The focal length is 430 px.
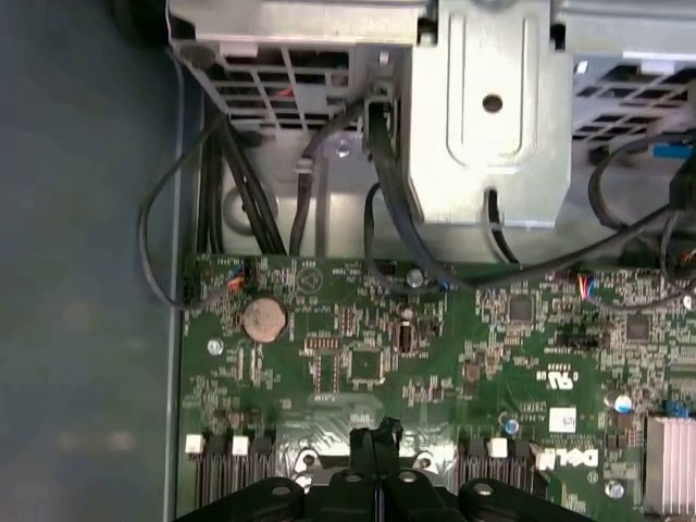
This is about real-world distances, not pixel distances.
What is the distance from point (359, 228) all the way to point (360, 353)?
63 mm

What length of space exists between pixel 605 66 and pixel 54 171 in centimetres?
16.8

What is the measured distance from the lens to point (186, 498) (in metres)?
0.203

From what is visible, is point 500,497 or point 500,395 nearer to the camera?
point 500,497

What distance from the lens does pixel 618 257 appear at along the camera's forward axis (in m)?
0.220

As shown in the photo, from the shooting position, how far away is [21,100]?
10.3 centimetres

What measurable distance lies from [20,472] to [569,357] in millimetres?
216

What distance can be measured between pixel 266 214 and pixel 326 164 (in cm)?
4.0

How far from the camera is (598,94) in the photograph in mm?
158

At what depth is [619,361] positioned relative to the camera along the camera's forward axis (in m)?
0.209

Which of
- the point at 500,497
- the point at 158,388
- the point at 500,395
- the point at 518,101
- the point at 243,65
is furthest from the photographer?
the point at 500,395

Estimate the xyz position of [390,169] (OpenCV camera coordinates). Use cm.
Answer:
(1.4, -3.1, 13.5)

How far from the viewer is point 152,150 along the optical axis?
0.173 meters

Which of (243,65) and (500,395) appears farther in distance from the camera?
(500,395)

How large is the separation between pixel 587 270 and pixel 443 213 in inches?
4.34

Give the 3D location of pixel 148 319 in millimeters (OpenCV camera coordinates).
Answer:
(-81, 21, 176)

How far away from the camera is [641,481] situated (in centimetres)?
20.9

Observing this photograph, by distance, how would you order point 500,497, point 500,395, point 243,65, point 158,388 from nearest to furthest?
point 500,497
point 243,65
point 158,388
point 500,395

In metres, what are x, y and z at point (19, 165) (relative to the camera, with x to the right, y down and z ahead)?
(-0.079, -0.025, 0.103)

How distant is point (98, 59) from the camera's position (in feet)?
0.439

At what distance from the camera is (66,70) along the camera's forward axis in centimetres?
11.9

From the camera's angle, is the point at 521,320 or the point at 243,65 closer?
the point at 243,65
